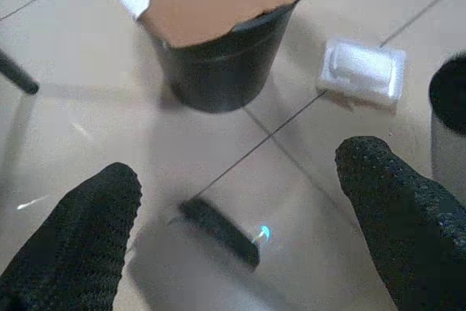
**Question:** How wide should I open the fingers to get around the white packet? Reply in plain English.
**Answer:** The physical width of the white packet comes out to 10.4 centimetres.

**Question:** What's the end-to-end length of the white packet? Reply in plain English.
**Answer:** In the real world, the longest dimension of the white packet is about 14.7 centimetres.

